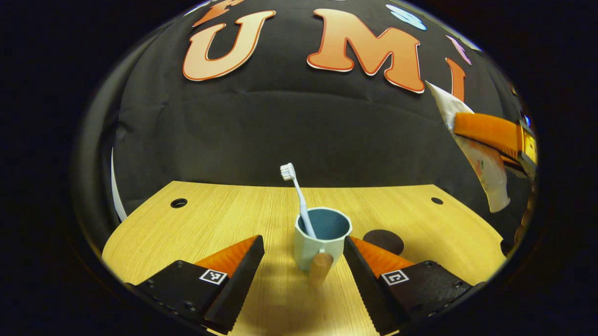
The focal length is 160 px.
Can you tell how far pixel (226,116) is from the camera (cm)? approximately 37.7 centimetres
Kindly provide the distance between pixel (372,180) and pixel (328,262). I need it in cm. approximately 41.9 centimetres
depth from camera for pixel (351,81)
I need it in cm. approximately 32.9 centimetres
Pixel (199,177) and pixel (325,219): which of them is farther from the lens? pixel (199,177)
I need to know which of pixel (328,262) and pixel (248,232) is farther from the camera. pixel (248,232)
What's the depth to pixel (372,180) (cm)? approximately 48.6 centimetres
